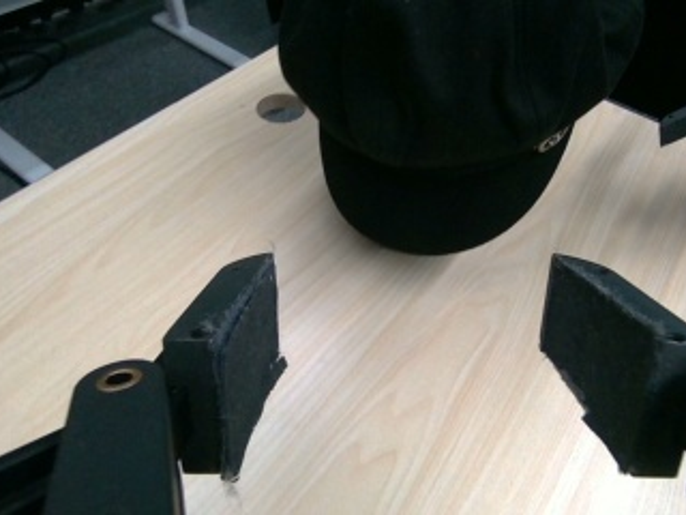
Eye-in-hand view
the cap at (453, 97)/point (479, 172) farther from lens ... point (479, 172)
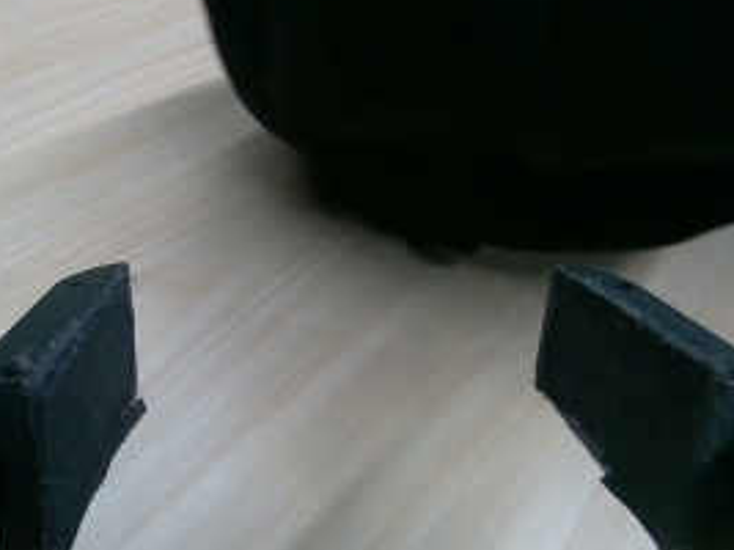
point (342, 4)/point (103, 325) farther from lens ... point (342, 4)
